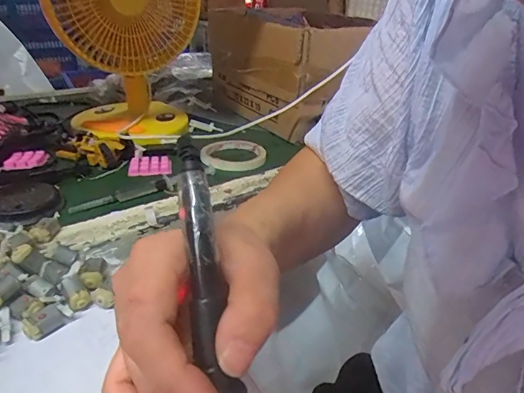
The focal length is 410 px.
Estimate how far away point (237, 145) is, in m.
0.63
